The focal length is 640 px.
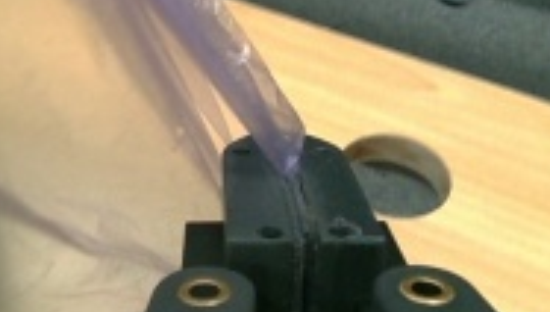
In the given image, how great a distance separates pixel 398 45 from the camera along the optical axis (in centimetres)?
142.5

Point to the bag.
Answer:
(172, 30)

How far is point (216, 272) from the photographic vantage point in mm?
73

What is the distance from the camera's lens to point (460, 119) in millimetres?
313

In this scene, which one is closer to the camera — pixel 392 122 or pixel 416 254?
pixel 416 254

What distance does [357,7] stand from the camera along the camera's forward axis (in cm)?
152.5

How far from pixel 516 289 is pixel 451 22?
132.6 cm

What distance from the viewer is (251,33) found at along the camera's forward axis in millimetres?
354

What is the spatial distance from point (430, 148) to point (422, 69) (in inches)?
2.24

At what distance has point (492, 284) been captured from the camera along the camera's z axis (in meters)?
0.250

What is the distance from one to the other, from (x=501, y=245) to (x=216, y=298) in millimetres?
217

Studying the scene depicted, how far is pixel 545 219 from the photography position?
27.3 cm

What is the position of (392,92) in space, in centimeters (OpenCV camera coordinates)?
(5.8, -3.2, 32.4)

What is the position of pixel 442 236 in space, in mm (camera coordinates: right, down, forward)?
(67, 32, 264)

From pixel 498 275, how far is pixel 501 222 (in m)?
0.027

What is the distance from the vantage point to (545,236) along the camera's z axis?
10.52 inches

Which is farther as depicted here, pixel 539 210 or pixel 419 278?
pixel 539 210
